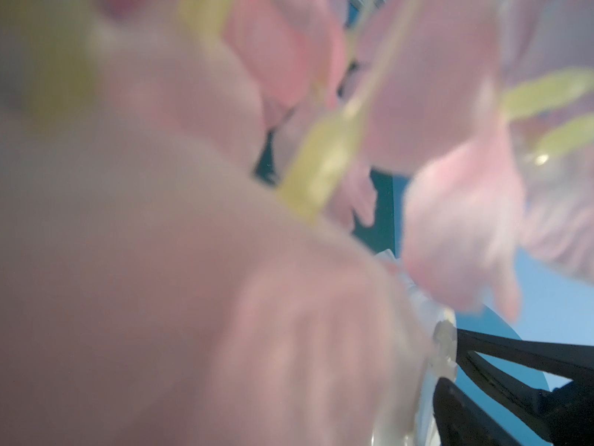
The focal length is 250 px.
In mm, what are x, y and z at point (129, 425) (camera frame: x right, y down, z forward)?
(-81, 93, 124)

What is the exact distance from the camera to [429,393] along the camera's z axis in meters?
0.13

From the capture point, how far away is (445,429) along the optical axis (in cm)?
7.6

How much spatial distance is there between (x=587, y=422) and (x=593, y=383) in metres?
0.02

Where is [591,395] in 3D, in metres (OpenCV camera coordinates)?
(0.135, 0.074, 0.100)

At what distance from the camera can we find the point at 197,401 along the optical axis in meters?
0.13

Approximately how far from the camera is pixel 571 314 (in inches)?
17.11

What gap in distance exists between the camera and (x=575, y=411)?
0.10m

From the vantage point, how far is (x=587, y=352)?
4.18 inches

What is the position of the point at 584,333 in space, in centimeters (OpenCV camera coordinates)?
(55.2, 19.8, 42.7)

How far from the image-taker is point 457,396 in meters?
0.07

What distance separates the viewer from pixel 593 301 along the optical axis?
1.304 feet

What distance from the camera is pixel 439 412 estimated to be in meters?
0.08
